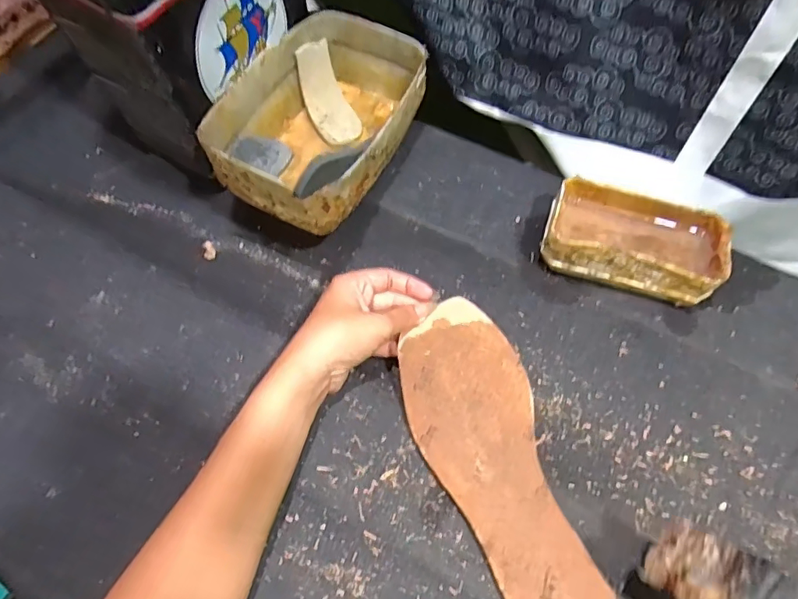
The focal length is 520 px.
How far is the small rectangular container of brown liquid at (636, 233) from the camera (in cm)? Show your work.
Edge pixels: (547, 218), (731, 269)
Physical span ≈ 14.6 cm
Span in the image = √((731 − 547)² + (269 − 218)²) = 191 px
Distance = focal length × physical span ÷ span in the image = 520 × 14.6 ÷ 191 = 39.7 cm
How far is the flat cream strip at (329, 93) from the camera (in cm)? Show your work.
Edge pixels: (304, 43), (346, 144)
Physical span ≈ 9.7 cm
Span in the image = √((346 − 304)² + (144 − 43)²) = 109 px
Distance = focal length × physical span ÷ span in the image = 520 × 9.7 ÷ 109 = 46.3 cm
